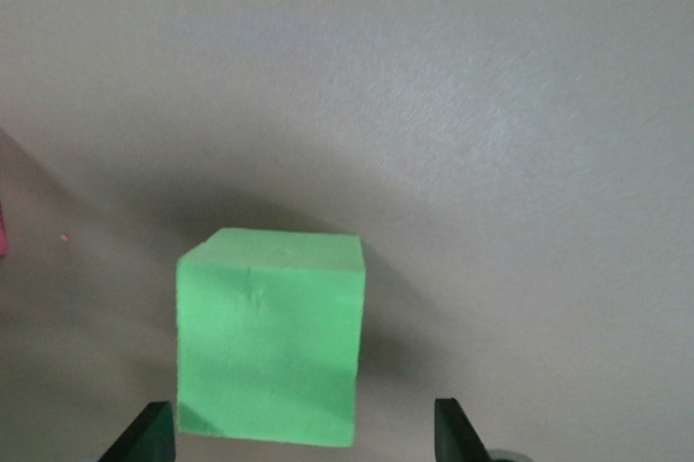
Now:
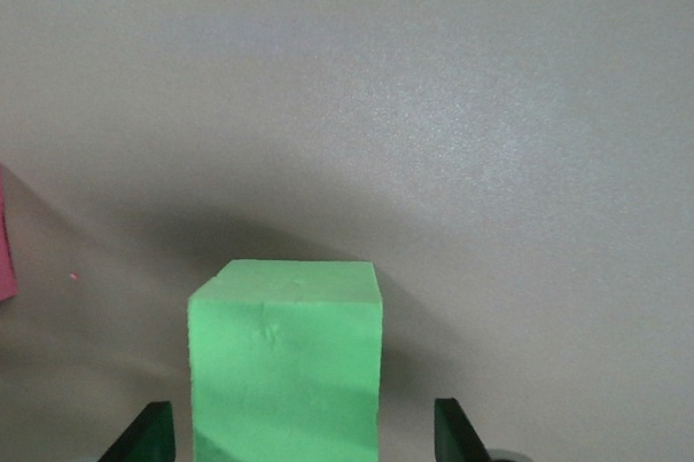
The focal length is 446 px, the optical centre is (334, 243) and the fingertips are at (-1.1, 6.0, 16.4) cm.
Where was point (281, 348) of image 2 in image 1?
[266, 312]
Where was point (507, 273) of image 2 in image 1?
[490, 252]
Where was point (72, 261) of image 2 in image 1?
[63, 223]
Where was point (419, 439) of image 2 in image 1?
[396, 409]
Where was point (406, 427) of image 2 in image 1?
[385, 397]
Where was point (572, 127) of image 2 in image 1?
[561, 112]
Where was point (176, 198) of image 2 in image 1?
[168, 165]
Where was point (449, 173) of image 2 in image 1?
[438, 152]
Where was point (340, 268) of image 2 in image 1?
[327, 240]
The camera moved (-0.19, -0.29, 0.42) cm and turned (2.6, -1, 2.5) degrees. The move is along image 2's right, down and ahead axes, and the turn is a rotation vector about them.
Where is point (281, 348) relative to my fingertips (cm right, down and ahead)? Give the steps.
Match in image 1: (266, 312)
Lens distortion: small
Without the rotation = (266, 312) rotated by (-2.6, 1, -2.5) degrees = (277, 335)
Disparity in y = 335 - 348 = -13 px
Pixels from centre = 335 - 243 = 92 px
Depth = (focal length * move down - pixels from centre * move ahead) / disparity = (446 * (-0.29) - 92 * 0.42) / (-13) = (-129.34 - 38.64) / (-13) = -167.98 / (-13) = 12.9 cm
Right of the camera = (x - centre x) * depth / focal length = (281 - 334) * 12.9 / 446 = -1.5 cm
Down from the camera = (y - centre y) * depth / focal length = (348 - 243) * 12.9 / 446 = 3.0 cm
From the fingertips = (right, down, depth) - fingertips = (-1.5, 3.0, 12.9) - (-1.1, 6.0, 16.4) = (-0.4, -3.0, -3.5) cm
Is that point where the fingertips would close? no
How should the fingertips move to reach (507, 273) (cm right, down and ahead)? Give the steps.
Match in image 1: (490, 252)
Lens distortion: small
Without the rotation = (490, 252) rotated by (-2.6, 1, -2.5) degrees = (500, 265)
Disparity in y = 265 - 273 = -8 px, too small to triangulate
Depth: about 18.0 cm
Right of the camera = (x - centre x) * depth / focal length = (507 - 334) * 18.0 / 446 = 7.0 cm
Down from the camera = (y - centre y) * depth / focal length = (273 - 243) * 18.0 / 446 = 1.2 cm
From the fingertips = (right, down, depth) - fingertips = (7.0, 1.2, 18.0) - (-1.1, 6.0, 16.4) = (8.1, -4.8, 1.6) cm
Is that point where the fingertips would close? no
